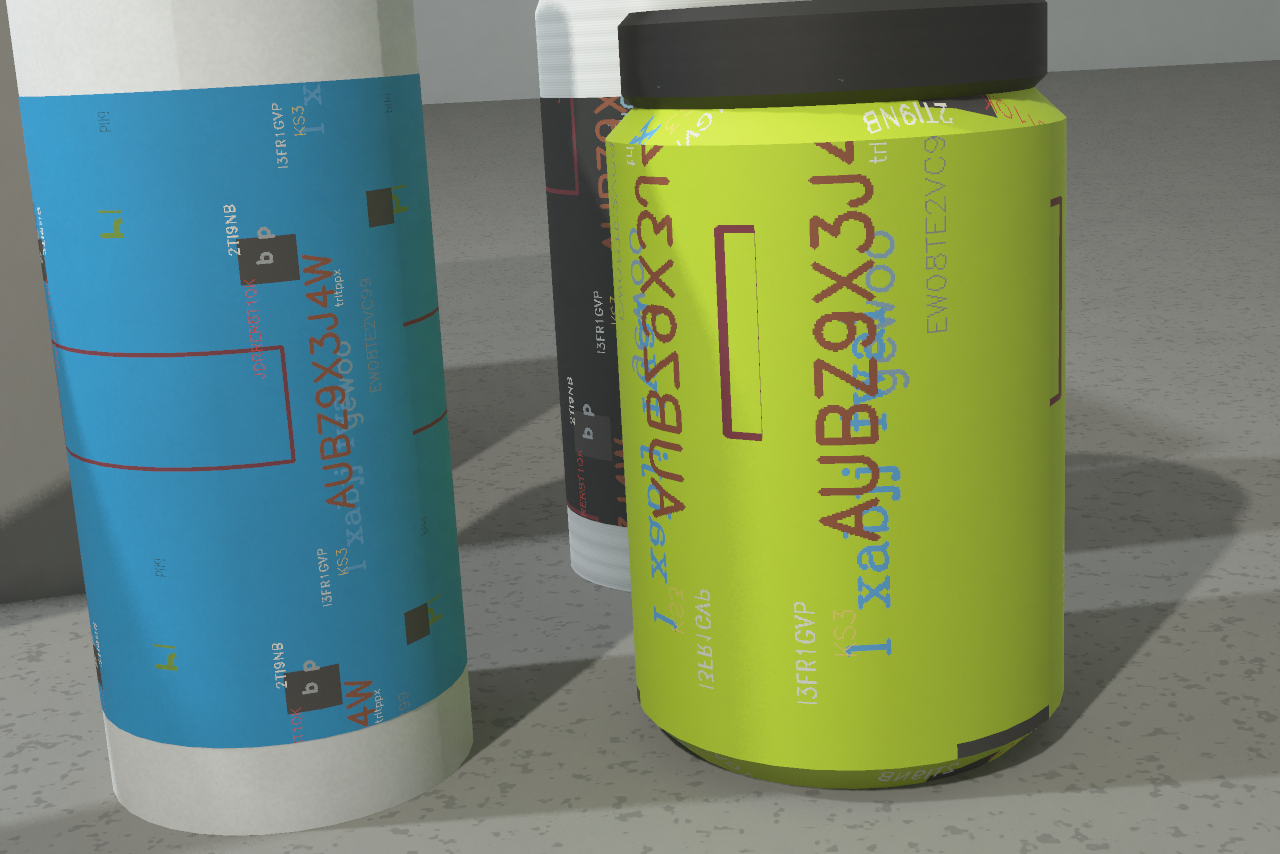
the jar at (842, 382) camera depth	0.25 metres
the surface at (352, 150) depth (from camera)	0.25 metres
depth reading for the surface at (459, 510)	0.44 metres
the surface at (45, 69) vs the surface at (21, 798) nearer camera	The surface at (45, 69)
